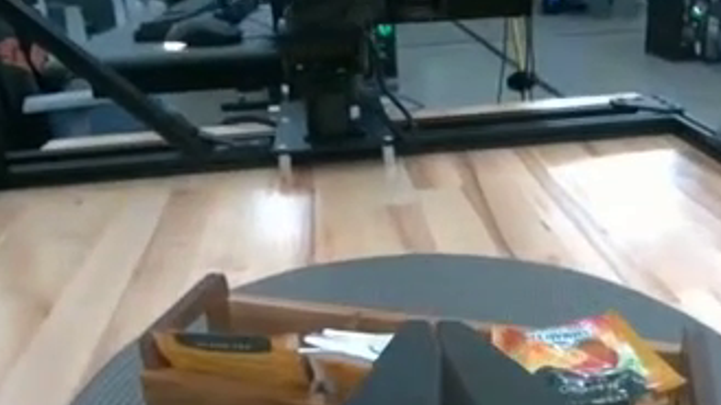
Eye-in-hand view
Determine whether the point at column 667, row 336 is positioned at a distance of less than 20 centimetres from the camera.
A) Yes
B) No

B

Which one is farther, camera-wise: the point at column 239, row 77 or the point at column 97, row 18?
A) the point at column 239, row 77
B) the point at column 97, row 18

B

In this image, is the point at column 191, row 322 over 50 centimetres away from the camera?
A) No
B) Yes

A

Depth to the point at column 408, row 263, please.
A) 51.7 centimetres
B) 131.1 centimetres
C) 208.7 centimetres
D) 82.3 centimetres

A

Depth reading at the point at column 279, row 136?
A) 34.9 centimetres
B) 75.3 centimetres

B

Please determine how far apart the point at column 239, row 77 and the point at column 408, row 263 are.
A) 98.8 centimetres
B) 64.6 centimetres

B

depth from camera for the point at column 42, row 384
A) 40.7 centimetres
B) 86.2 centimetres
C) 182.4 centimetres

A

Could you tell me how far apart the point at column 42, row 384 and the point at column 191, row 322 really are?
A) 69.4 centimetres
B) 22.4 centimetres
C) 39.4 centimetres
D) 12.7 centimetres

D

